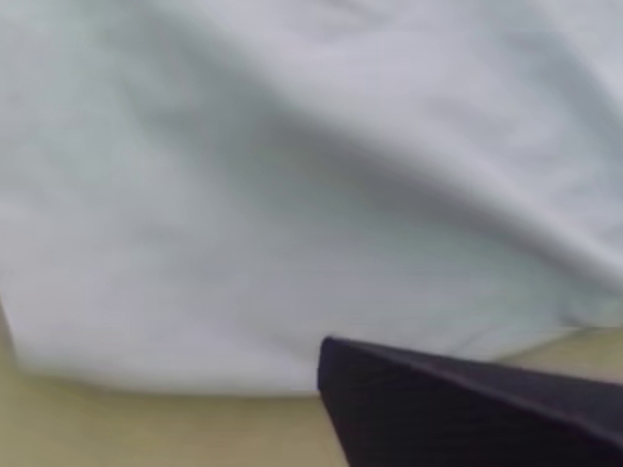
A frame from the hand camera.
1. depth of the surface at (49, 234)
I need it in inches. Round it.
Looks like 7 inches.
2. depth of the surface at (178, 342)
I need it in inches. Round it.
Looks like 8 inches.
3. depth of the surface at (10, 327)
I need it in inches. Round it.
Looks like 7 inches.
